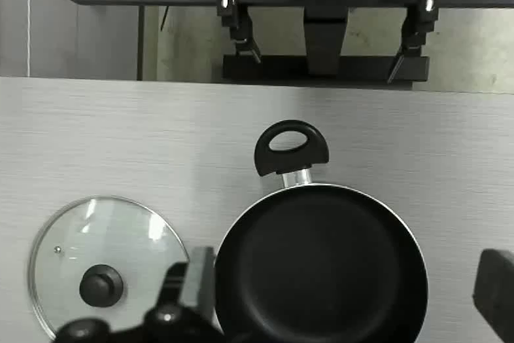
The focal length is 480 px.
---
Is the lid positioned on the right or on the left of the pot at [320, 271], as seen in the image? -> left
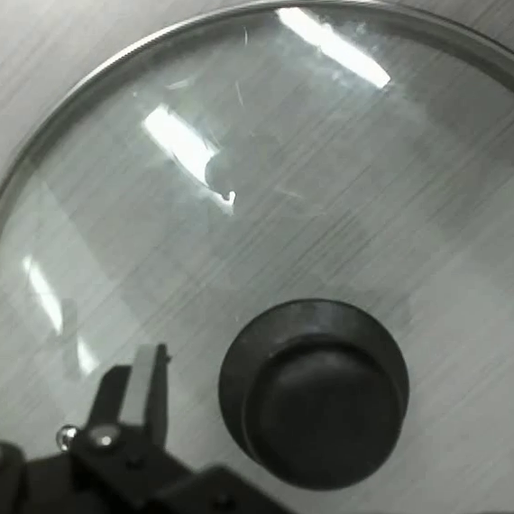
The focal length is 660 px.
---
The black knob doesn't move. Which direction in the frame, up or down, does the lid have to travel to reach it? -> down
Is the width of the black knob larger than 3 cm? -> yep
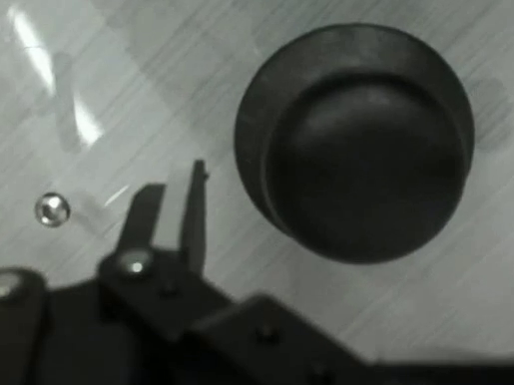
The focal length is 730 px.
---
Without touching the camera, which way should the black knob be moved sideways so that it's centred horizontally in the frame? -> left
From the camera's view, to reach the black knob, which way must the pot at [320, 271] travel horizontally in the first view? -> left
